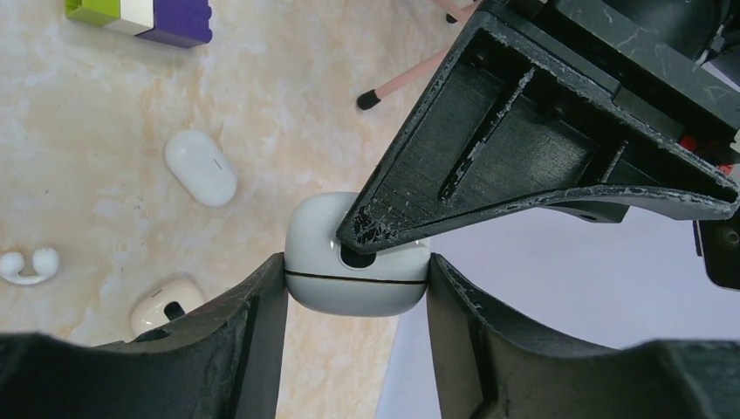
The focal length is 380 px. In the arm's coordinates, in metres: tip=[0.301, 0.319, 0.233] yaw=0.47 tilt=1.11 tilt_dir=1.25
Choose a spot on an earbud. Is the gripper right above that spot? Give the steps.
Earbud: pixel (346, 283)
Where the gripper would land: (117, 206)
Gap right in the picture ≈ -0.020 m (measured in the arm's xy plane; from this camera angle, the point appears right of the landing spot)
Gap up in the picture ≈ 0.000 m
Picture right, in the arm's axes = (cos(yaw), sin(yaw)) = (cos(0.47), sin(0.47)) = (0.892, 0.453)
Picture up, in the arm's axes = (-sin(yaw), cos(yaw)) = (-0.453, 0.892)
Move = gap right * picture right + gap up * picture up = -0.020 * (0.892, 0.453) + 0.000 * (-0.453, 0.892) = (-0.018, -0.009) m
Target = tip + move = (0.301, 0.319) + (-0.018, -0.009) = (0.283, 0.310) m
Distance to move = sqrt((-0.018)^2 + (-0.009)^2) = 0.02012 m
Lined up (within 0.02 m)? 0.02012 >= 0.02, so no
